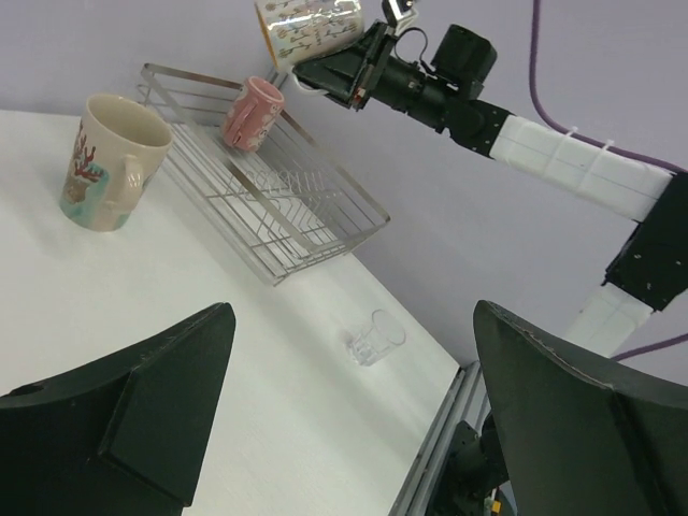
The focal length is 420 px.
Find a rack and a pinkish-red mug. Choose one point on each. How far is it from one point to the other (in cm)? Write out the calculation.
Rack: pixel (261, 196), depth ≈ 59.0 cm
Pinkish-red mug: pixel (259, 104), depth ≈ 78.9 cm
Difference across the image ≈ 20.8 cm
Depth difference = 78.9 - 59.0 = 19.9 cm
Total distance = sqrt(difference across the image^2 + depth difference^2) = sqrt(20.8^2 + 19.9^2) = 28.8 cm
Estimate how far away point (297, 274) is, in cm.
69.4
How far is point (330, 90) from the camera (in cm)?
53.1
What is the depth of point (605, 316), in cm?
45.1
